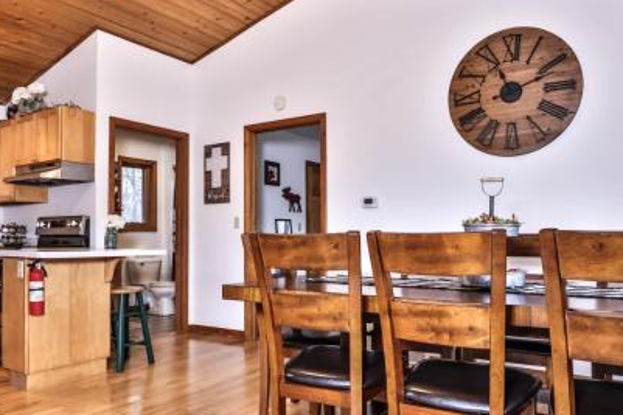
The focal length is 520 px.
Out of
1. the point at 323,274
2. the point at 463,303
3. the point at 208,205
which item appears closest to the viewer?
the point at 463,303

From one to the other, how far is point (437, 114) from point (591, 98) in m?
1.01

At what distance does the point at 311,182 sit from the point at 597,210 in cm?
388

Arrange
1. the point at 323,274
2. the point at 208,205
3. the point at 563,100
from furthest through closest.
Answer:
1. the point at 208,205
2. the point at 563,100
3. the point at 323,274

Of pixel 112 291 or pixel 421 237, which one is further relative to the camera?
pixel 112 291

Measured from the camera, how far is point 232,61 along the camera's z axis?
511 centimetres

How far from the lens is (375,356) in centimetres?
204

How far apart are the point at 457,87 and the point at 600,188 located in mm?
1192

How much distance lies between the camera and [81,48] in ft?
15.3

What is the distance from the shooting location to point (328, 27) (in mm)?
4517

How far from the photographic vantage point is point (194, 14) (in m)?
4.63

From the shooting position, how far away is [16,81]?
5.05 m

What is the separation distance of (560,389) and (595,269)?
359 mm

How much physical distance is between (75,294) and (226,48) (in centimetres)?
286

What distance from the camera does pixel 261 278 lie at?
189cm

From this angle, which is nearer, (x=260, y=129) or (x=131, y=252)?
(x=131, y=252)

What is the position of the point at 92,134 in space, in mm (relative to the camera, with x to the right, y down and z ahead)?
(-1868, -615, 4424)

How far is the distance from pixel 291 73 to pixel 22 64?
2.49 metres

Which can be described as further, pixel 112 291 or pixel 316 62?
pixel 316 62

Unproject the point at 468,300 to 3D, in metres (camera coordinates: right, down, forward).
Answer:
(0.53, 0.32, 1.73)

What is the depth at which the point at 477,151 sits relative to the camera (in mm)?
3753

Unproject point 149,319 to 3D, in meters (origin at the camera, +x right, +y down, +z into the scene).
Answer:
(-1.89, 1.31, 5.94)

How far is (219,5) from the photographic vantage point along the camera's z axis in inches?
180
